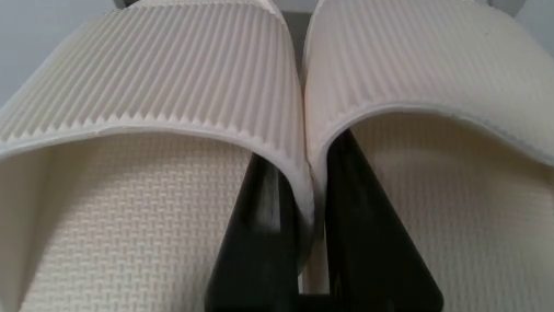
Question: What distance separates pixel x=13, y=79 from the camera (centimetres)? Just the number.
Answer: 28

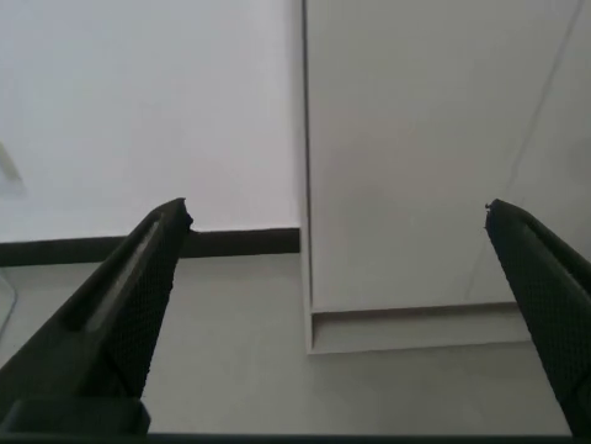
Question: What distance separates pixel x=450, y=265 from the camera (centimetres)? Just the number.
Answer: 63

